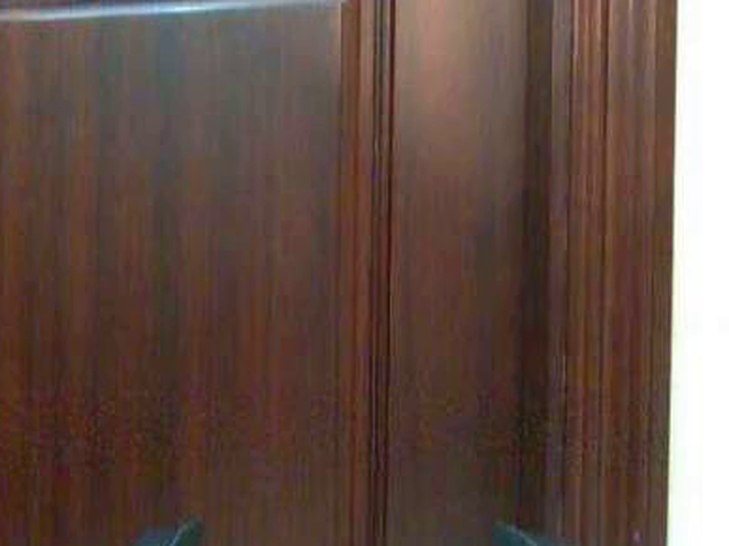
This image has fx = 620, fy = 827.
**Question:** the spot at pixel <699, 398> further from lens than the spot at pixel <34, 481>
Yes or no?
**Answer:** No.

**Question:** Between the spot at pixel <409, 362> and the spot at pixel <34, 481>, what's the distance in centimetres? Roughly is fine.
**Answer:** 38

**Question:** Compute the norm of the vector from the spot at pixel <340, 518> to the spot at pixel <430, 317>. I need it in centimetres. Roughly is fine.
**Answer:** 16

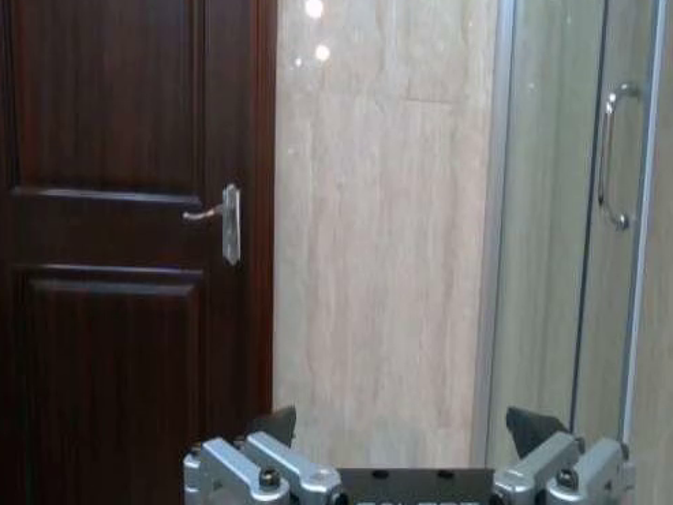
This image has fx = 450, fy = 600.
**Question:** the spot at pixel <504, 396> further from lens than the spot at pixel <159, 216>
Yes or no?
**Answer:** No.

**Question:** Between the spot at pixel <159, 216> and the spot at pixel <174, 116>, what's the distance in centimetres? Roughly is fine.
**Answer:** 19

**Question:** Compute the norm of the vector from the spot at pixel <339, 457> to the spot at pixel <519, 148>. I need it in centimetres. Roughly is fine.
**Answer:** 70

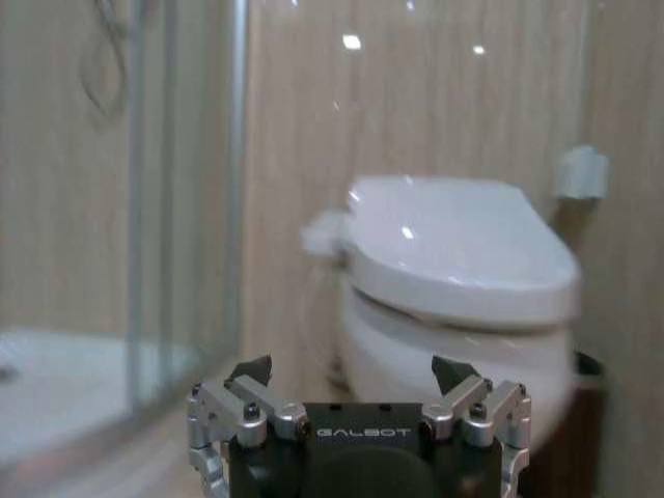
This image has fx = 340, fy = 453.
**Question:** the spot at pixel <364, 88> further from lens than the spot at pixel <592, 363>
Yes or no?
**Answer:** Yes.

**Question:** Between the spot at pixel <471, 131> and the spot at pixel <372, 43>, what's the distance in centimetres? Roughly is fine.
**Answer:** 39

**Question:** Compute the norm of the vector from the spot at pixel <534, 341> to the spot at pixel <79, 395>. I need it in centimetres. Roughly is fine.
**Answer:** 119

